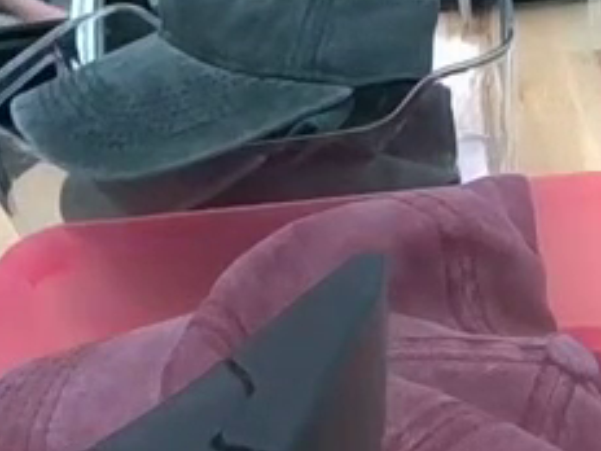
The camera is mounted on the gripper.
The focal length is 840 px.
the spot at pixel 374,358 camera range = 0.088 metres
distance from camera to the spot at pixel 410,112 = 0.350 metres
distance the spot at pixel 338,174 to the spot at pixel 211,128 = 0.056 metres
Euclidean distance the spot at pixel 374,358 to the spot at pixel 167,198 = 0.287 metres
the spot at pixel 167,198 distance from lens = 0.367 metres
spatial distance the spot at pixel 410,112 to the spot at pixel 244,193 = 0.078 metres
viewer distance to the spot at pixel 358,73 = 0.356 metres
